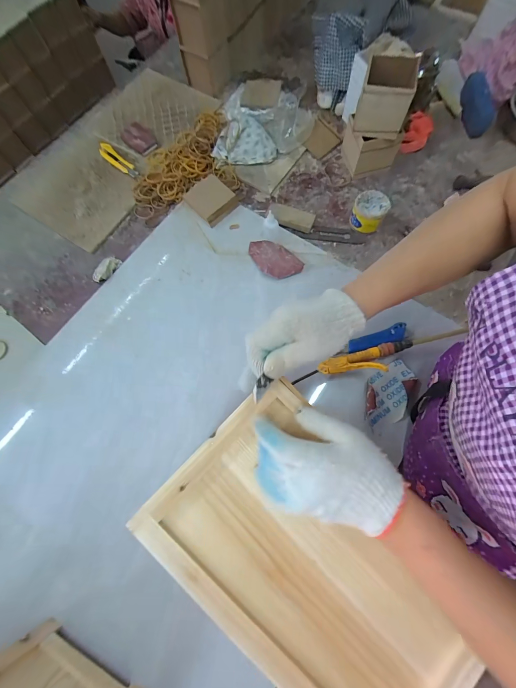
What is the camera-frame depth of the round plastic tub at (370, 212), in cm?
66.8
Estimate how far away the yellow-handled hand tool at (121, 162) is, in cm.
77.2
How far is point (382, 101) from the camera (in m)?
0.554
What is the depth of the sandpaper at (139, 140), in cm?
79.8
